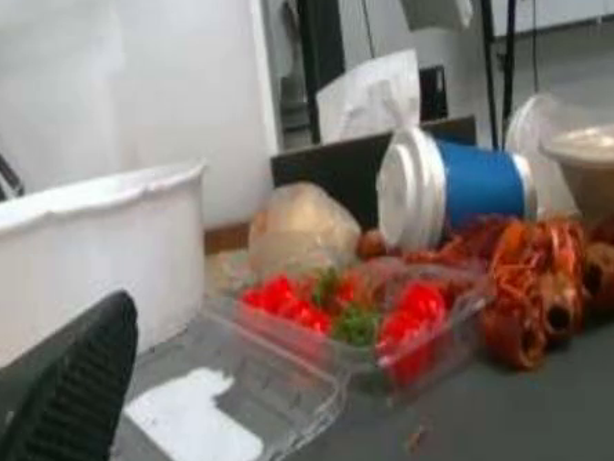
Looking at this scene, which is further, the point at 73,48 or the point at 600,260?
the point at 73,48

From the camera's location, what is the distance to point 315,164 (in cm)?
71.7

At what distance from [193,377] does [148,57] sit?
1.409ft

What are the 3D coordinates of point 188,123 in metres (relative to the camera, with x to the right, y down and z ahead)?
(-0.131, -0.090, 0.777)

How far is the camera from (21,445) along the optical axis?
85 mm

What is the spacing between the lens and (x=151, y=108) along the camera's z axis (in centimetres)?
77.4

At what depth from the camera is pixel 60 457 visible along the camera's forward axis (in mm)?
93

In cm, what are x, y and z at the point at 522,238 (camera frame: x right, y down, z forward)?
(13.6, 0.4, 41.2)

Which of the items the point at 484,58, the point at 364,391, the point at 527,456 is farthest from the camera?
the point at 484,58

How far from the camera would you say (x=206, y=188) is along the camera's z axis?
790 millimetres

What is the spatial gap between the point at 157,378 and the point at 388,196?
22.4 centimetres

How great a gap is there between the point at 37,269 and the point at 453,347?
266 millimetres

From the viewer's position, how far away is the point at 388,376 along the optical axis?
12.86 inches

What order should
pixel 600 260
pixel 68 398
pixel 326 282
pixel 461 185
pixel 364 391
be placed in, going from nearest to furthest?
pixel 68 398, pixel 364 391, pixel 600 260, pixel 326 282, pixel 461 185

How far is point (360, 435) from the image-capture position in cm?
31.4

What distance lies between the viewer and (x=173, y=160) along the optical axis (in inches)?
30.87

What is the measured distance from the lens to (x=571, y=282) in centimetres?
35.4

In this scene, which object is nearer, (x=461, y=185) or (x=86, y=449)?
(x=86, y=449)

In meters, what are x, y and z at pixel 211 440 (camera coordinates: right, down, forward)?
(-0.045, 0.078, 0.333)

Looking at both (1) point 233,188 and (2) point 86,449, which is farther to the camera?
(1) point 233,188

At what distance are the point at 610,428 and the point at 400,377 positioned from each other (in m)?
0.10

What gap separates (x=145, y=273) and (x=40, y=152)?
40.1cm

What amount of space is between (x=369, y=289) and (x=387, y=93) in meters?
0.38
